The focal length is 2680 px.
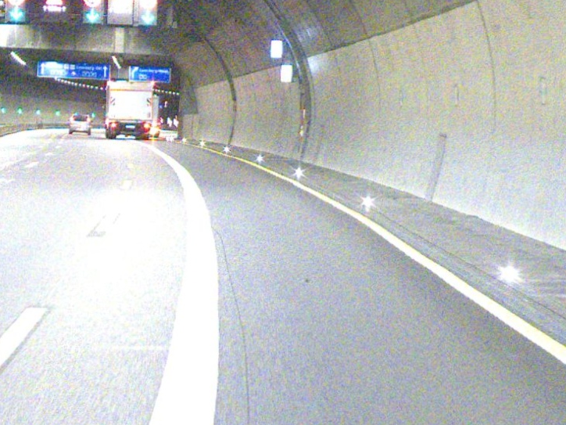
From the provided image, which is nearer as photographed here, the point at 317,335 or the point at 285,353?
the point at 285,353

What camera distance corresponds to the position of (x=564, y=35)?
31.4m

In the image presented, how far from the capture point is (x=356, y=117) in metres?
69.1

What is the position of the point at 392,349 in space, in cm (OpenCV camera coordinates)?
(67, 84, 1651)

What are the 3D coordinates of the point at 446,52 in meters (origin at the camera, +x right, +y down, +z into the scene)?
(2.82, -2.74, 46.09)

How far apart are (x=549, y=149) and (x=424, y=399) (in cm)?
1951

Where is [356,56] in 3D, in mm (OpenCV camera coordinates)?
(1863, -3940, 68377)

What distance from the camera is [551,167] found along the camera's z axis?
107ft

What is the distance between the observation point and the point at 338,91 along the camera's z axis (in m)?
76.4

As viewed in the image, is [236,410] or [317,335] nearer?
[236,410]

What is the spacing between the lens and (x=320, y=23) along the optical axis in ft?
246

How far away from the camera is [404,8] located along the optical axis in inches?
2025

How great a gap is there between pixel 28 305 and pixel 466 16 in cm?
2274

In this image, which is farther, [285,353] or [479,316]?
[479,316]

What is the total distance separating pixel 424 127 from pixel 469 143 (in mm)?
8317

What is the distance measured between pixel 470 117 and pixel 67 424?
3087 centimetres

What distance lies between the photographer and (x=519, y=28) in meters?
35.7

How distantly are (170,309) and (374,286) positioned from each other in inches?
117

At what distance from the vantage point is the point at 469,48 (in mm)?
42384

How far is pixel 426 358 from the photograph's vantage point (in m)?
15.7

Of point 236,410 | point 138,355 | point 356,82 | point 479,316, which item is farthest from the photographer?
point 356,82

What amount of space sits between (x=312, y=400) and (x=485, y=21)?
2615 centimetres

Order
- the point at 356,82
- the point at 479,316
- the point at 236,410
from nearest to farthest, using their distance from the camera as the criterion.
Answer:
the point at 236,410
the point at 479,316
the point at 356,82
